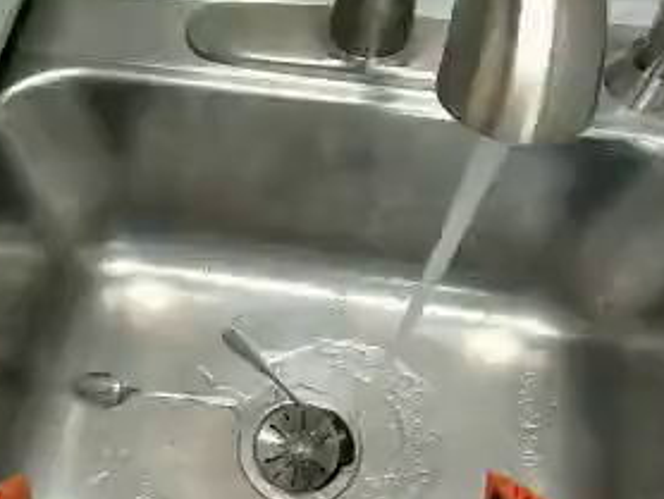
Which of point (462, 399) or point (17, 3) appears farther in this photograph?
point (462, 399)

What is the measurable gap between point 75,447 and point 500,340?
41.2 centimetres

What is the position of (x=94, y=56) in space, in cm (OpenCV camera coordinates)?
(-17.5, -13.9, 42.8)

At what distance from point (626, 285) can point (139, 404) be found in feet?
1.40

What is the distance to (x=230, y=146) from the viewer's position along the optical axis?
464 millimetres

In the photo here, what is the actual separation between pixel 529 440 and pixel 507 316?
117mm

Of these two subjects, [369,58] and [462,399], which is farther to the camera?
[462,399]

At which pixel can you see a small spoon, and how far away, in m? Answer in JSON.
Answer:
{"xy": [149, 392], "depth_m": 0.511}

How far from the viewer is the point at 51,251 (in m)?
0.50

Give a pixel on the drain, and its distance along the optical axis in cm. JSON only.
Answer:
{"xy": [302, 450], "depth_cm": 50.9}

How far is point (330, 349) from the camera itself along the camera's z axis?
0.55 meters

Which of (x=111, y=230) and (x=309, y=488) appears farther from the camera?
(x=111, y=230)

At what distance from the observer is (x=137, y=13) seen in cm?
45.0

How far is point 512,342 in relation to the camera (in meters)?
0.56

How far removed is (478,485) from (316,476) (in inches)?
5.70

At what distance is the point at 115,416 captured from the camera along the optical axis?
49.5 centimetres

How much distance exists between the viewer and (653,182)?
44.5cm

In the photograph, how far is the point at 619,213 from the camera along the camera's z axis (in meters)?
0.47

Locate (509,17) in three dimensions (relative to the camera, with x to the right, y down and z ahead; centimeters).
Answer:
(5.1, -6.6, 19.3)
